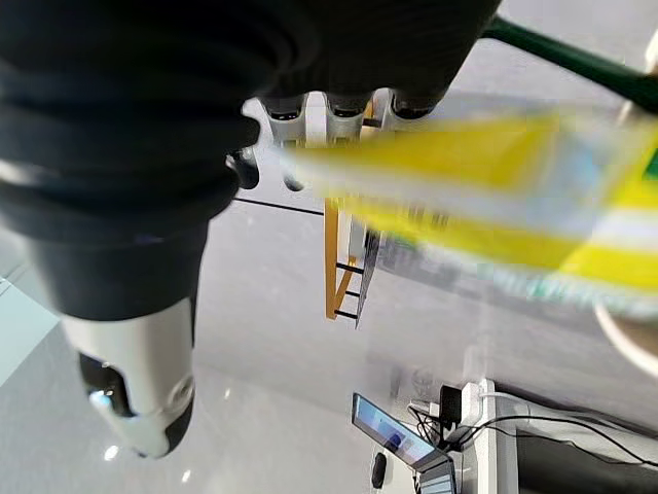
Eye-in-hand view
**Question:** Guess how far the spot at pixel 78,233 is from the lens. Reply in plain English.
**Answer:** The spot at pixel 78,233 lies at roughly 2.5 inches from the camera.

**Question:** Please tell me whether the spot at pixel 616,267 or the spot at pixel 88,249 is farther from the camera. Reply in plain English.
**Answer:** Of the spot at pixel 616,267 and the spot at pixel 88,249, the one farther from the camera is the spot at pixel 616,267.

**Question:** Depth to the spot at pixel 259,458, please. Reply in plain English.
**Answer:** The spot at pixel 259,458 is at a depth of 47.6 inches.

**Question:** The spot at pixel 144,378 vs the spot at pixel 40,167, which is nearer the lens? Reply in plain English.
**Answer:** Between the spot at pixel 144,378 and the spot at pixel 40,167, the lens is nearest to the spot at pixel 40,167.

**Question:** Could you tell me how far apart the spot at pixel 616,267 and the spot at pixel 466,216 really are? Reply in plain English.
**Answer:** The spot at pixel 466,216 lies at a distance from the spot at pixel 616,267 of about 1.7 inches.

